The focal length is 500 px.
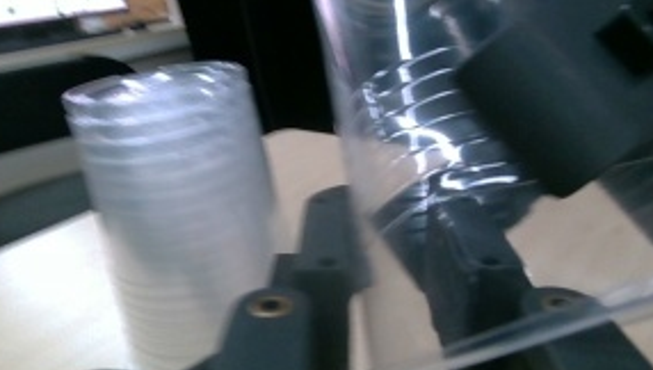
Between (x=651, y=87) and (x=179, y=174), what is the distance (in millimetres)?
112

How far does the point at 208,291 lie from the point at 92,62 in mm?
1088

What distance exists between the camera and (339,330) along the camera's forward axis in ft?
0.265

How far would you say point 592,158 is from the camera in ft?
0.169

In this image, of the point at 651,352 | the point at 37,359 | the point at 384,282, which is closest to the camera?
the point at 384,282

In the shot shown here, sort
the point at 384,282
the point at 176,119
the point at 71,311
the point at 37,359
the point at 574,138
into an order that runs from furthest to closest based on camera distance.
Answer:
the point at 71,311
the point at 37,359
the point at 176,119
the point at 384,282
the point at 574,138

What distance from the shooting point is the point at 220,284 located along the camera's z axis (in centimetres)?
14.6

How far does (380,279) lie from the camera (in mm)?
91

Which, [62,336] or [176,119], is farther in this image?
[62,336]

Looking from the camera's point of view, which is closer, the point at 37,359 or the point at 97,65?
the point at 37,359

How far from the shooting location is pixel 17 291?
41.2cm

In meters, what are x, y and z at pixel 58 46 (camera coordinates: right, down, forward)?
(-0.814, -0.419, 1.532)

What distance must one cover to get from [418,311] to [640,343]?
24.8 cm

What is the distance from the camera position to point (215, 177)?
0.141m

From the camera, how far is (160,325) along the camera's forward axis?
0.146m

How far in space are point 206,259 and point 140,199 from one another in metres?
0.025

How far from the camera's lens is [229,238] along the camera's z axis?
14.6 cm

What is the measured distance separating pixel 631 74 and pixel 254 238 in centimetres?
11.7

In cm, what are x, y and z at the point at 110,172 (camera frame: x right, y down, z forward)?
(-5.9, -0.3, 13.7)

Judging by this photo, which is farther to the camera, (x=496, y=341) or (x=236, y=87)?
(x=236, y=87)

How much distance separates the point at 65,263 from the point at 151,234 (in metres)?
0.361

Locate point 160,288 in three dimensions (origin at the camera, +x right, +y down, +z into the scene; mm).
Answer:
(-48, 30, 143)

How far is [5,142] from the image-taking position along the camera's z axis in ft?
3.311
